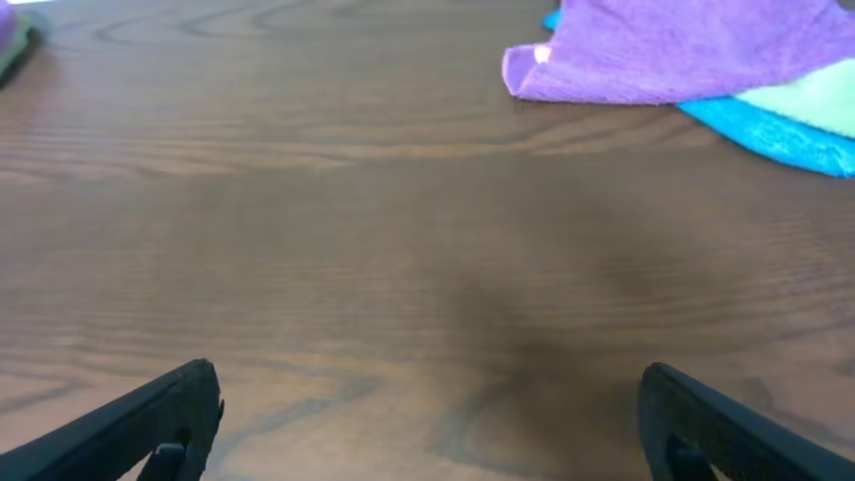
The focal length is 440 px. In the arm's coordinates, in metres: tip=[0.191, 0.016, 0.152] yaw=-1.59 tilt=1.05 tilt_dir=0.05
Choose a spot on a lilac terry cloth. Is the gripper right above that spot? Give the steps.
Lilac terry cloth: at (639, 51)
Going straight down, the gripper lands: below the picture
Gap right in the picture ~ 0.162 m
Gap up in the picture ~ 0.310 m
Picture right, in the arm's axes = (cos(yaw), sin(yaw)) = (cos(-1.59), sin(-1.59)) = (-0.019, -1.000)
Picture up, in the arm's axes = (-sin(yaw), cos(yaw)) = (1.000, -0.019)
Move = gap right * picture right + gap up * picture up = 0.162 * (-0.019, -1.000) + 0.310 * (1.000, -0.019) = (0.307, -0.168) m
Target = tip + move = (0.191, 0.016) + (0.307, -0.168) = (0.498, -0.152) m
Distance to move = sqrt(0.307**2 + (-0.168)**2) = 0.350 m
Lined up (within 0.02 m)? 0.350 >= 0.02, so no
